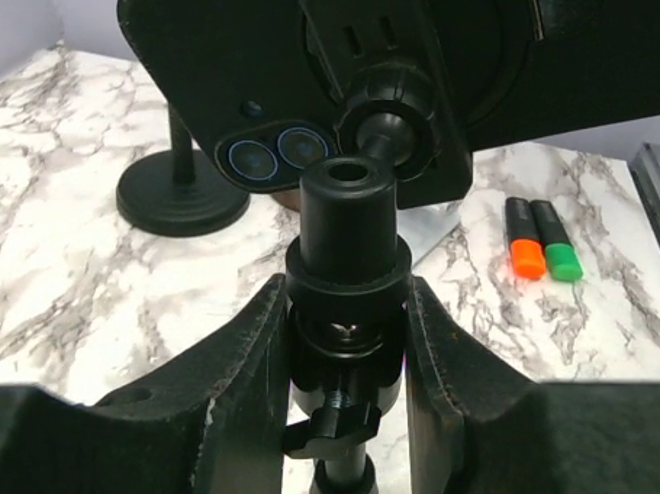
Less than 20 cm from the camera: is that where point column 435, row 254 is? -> No
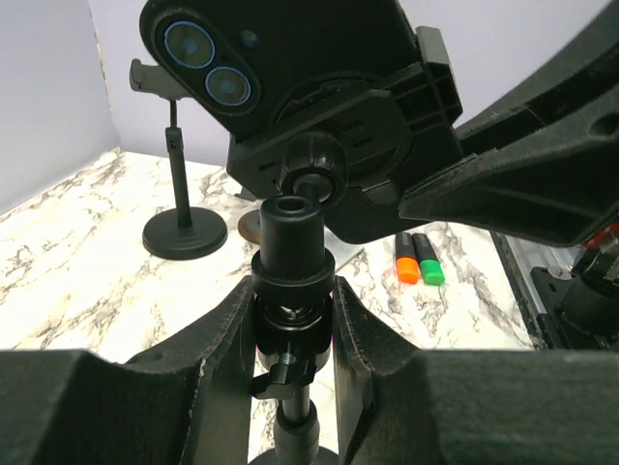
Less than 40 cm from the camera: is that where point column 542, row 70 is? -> Yes
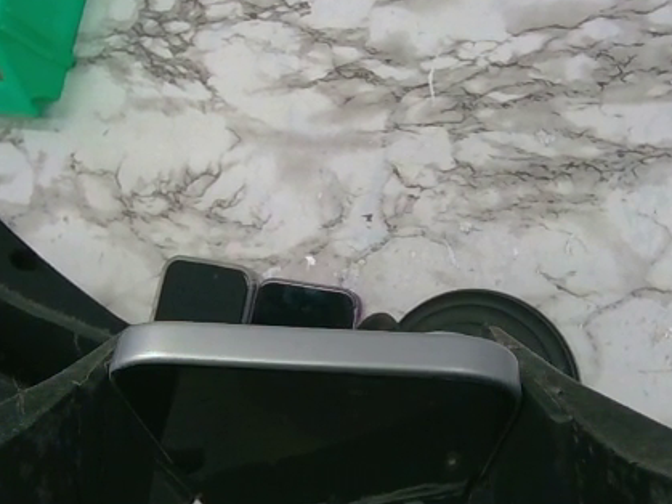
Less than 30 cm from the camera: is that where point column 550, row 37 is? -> No
